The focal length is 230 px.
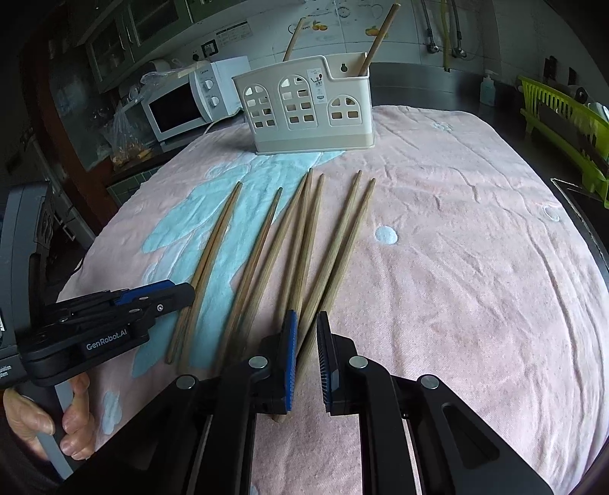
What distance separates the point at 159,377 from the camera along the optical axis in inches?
5.51

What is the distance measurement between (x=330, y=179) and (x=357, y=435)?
9.74 inches

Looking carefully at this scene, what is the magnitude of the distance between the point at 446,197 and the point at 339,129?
6.88 inches

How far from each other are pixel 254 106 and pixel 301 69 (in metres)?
0.097

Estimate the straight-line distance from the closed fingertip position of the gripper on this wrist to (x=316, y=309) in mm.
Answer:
29

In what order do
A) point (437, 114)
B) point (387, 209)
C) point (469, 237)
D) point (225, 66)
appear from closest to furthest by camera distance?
point (469, 237)
point (387, 209)
point (437, 114)
point (225, 66)

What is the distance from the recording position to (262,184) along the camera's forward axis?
0.284 m

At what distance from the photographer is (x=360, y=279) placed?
16.6 centimetres

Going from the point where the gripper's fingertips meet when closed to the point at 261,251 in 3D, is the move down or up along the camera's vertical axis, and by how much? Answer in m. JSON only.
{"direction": "up", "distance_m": 0.044}

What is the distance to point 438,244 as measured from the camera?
0.169m

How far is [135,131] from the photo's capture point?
0.856 meters

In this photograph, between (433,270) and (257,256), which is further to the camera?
(257,256)

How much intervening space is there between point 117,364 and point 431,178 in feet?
1.239

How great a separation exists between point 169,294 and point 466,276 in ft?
0.722

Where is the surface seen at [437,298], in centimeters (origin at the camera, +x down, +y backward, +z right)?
(2.7, -14.1, 9.2)

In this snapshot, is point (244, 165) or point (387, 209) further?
point (244, 165)

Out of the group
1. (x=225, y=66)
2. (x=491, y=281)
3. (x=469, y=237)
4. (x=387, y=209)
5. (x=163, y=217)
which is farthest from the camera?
(x=225, y=66)

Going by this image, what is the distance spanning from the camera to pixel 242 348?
0.146 m

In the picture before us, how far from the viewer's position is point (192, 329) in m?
0.163

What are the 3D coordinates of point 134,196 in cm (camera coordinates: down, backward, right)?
(-13.7, -40.2, -36.9)

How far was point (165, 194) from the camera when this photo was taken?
0.352 metres

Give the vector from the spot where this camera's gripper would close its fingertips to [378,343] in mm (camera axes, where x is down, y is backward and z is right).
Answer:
(15, -3, 45)

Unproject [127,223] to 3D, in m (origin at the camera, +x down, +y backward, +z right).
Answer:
(-0.062, -0.321, -0.306)

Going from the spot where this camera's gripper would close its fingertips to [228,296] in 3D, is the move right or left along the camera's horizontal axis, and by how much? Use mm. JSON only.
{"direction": "left", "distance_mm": 61}

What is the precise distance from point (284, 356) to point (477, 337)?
0.406ft

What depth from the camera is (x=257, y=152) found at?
0.363m

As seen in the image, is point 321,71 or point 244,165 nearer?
point 321,71
